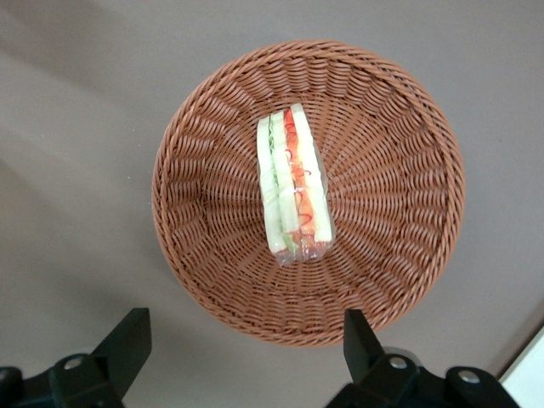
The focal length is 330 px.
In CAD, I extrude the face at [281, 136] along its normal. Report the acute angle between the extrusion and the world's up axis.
approximately 51°
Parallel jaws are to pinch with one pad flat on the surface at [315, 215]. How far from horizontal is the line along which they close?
approximately 52°
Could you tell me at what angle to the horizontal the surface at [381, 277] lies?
approximately 60°
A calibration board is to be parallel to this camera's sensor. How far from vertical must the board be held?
approximately 80°
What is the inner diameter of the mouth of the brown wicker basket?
approximately 27 centimetres
